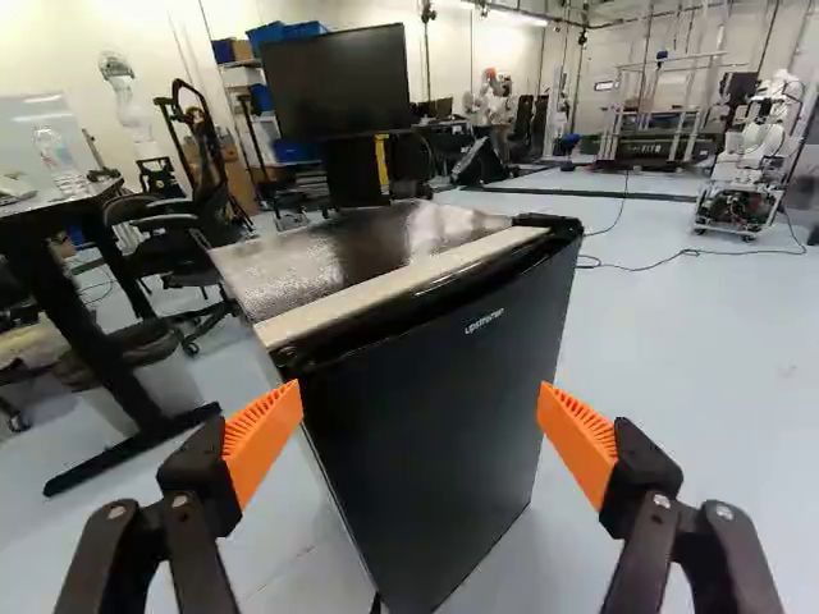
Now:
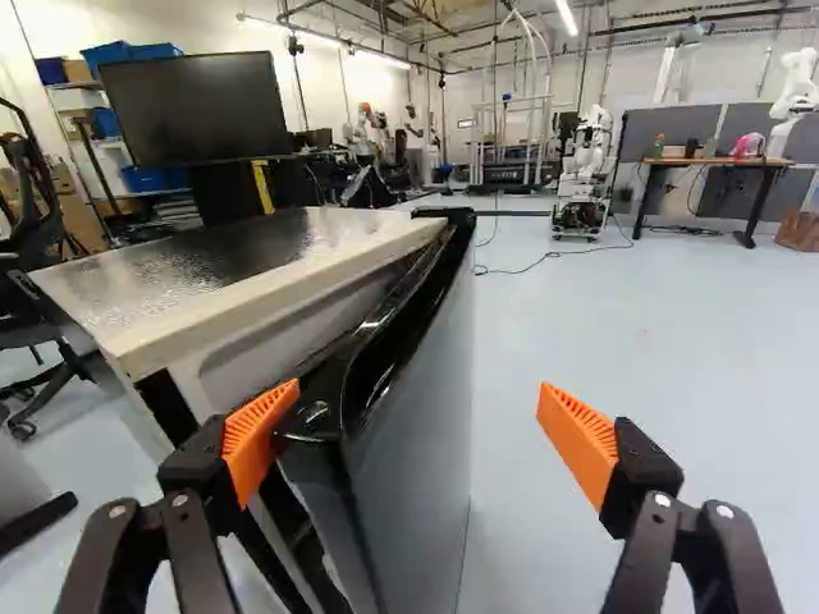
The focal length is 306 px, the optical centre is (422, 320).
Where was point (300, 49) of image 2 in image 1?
[432, 16]
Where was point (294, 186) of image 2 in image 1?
[409, 160]
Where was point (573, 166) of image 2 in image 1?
[739, 145]
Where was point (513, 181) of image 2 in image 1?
[655, 155]
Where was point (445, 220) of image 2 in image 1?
[547, 231]
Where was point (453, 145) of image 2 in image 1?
[585, 111]
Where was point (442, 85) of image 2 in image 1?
[582, 41]
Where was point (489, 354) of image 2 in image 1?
[582, 359]
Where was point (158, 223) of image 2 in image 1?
[296, 190]
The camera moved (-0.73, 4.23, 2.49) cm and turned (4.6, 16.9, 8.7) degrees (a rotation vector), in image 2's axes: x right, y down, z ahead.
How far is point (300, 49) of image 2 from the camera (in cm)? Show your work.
Match in image 1: (432, 16)
Lens distortion: too large to triangulate
Estimated depth ≈ 510.8 cm
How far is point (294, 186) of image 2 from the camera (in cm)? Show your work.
Match in image 1: (409, 160)
Lens distortion: small
Without the rotation = (409, 160) rotated by (-4.6, -16.9, -8.7) degrees = (294, 191)
Parallax in y = 191 - 186 = 5 px, too small to triangulate
Estimated depth ≈ 418.7 cm
